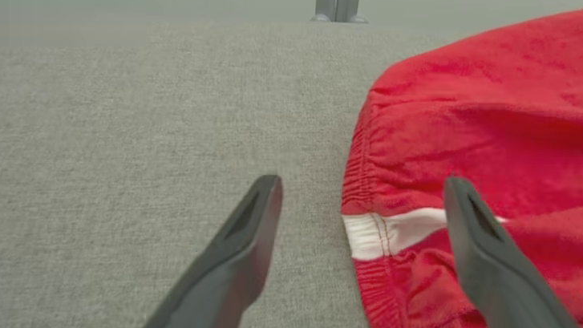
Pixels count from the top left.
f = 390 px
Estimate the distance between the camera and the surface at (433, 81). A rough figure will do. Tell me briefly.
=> I'd estimate 183 mm.
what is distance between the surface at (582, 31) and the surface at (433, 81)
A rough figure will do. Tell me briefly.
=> 89 mm
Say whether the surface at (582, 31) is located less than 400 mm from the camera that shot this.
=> yes
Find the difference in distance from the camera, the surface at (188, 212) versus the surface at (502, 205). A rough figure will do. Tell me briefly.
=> Roughly 28 mm.
